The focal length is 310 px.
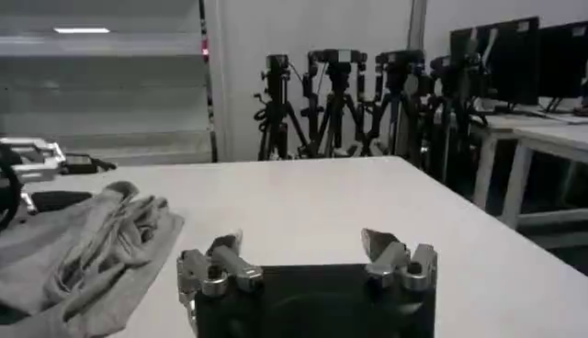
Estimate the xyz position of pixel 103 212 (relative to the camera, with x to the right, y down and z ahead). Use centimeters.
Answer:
(-22.0, 4.2, 34.2)

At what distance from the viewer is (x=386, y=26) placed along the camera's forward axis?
1674 mm

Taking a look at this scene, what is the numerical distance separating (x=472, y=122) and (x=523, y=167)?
25.1 centimetres

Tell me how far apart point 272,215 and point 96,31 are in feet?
4.37

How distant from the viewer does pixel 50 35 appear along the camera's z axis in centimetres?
124.1

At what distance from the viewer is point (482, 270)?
327 millimetres

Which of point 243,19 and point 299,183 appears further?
point 243,19

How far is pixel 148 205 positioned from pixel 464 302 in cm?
37.1

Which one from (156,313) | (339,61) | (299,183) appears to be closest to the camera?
(156,313)

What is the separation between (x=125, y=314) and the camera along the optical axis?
26.2 centimetres

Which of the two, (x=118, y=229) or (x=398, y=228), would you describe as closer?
(x=118, y=229)

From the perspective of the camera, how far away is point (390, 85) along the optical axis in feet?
4.33

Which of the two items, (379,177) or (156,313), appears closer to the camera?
(156,313)

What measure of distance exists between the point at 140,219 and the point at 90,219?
60mm

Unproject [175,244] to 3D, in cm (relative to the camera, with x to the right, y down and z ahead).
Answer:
(-15.3, 8.8, 38.1)

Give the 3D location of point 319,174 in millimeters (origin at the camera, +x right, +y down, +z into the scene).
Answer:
(45, -2, 633)

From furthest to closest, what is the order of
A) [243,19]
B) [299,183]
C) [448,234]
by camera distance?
[243,19], [299,183], [448,234]

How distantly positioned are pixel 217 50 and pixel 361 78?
2.242 ft

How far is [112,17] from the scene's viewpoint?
1272 mm

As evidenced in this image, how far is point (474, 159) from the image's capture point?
4.215 ft

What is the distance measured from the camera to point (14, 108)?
127.1 cm

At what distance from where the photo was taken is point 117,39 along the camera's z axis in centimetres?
128.1

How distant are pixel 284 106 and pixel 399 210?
2.527 feet
